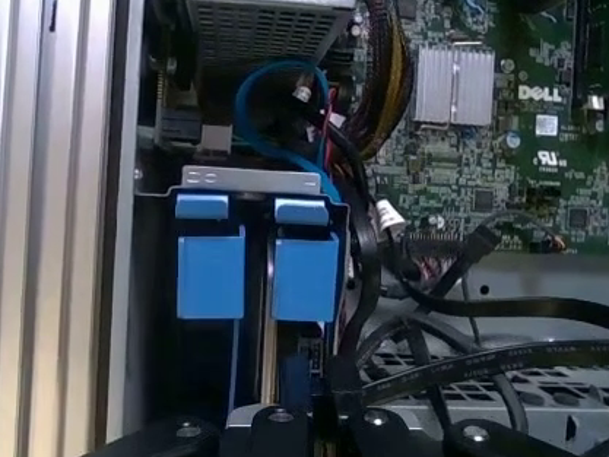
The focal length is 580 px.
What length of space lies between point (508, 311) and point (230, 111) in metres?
0.188

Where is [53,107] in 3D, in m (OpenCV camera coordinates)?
(-0.144, -0.069, 0.319)

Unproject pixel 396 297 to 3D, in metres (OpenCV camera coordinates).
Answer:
(0.051, 0.038, 0.329)

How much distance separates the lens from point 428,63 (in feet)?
1.043

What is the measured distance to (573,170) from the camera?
0.342 m

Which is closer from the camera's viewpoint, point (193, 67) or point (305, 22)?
point (305, 22)

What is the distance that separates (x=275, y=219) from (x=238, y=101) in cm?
8.1

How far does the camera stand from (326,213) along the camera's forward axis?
18.1cm

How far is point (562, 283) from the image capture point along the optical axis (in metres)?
0.359

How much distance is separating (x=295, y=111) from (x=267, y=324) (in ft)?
0.335

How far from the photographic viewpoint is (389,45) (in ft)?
0.803

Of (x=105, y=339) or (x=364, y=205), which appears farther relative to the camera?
(x=364, y=205)

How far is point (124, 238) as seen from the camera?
164 mm

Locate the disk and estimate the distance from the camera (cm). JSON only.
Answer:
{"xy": [305, 262], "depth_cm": 18.4}

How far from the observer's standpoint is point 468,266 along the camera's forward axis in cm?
31.9

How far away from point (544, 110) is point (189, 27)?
0.228m

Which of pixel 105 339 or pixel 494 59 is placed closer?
pixel 105 339

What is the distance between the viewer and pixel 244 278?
0.616 feet
